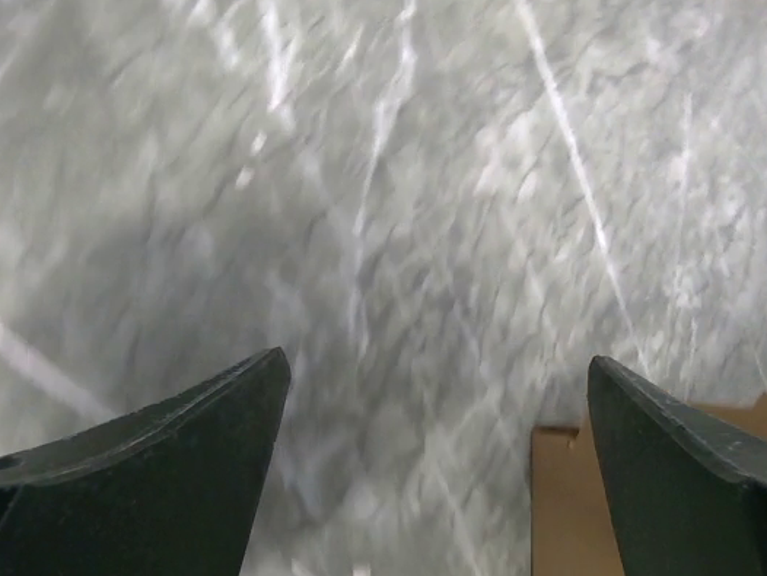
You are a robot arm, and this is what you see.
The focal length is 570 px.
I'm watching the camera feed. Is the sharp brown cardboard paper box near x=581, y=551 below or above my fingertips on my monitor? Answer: Below.
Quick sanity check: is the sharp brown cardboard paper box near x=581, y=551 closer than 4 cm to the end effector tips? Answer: No.
